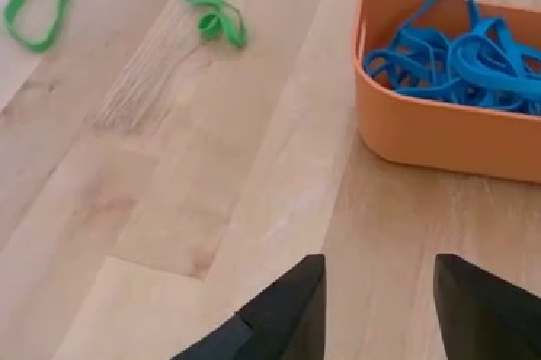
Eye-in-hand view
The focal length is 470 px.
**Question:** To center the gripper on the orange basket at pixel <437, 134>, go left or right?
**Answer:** Right.

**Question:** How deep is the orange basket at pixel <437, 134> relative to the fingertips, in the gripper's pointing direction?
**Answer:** Approximately 114 mm.

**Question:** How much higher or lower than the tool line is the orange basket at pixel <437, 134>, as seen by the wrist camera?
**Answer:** 12 mm up.

